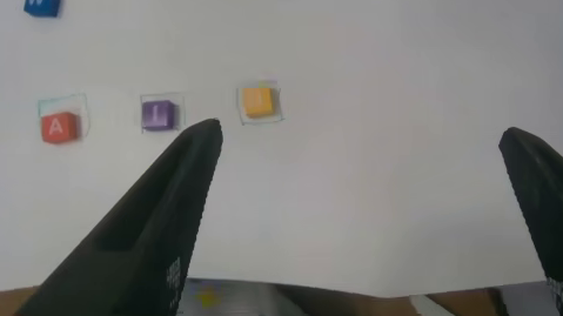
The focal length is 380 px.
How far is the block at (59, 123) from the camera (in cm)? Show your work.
Physical size ≈ 3.3 cm
Endpoints: (59, 113), (59, 142)
Size in the image = 142 - 113 = 29 px
Distance = focal length · physical size / size in the image = 380 · 3.3 / 29 = 43.2 cm
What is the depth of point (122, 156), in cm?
42.2
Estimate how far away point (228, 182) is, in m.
0.41
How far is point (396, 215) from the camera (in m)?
0.40
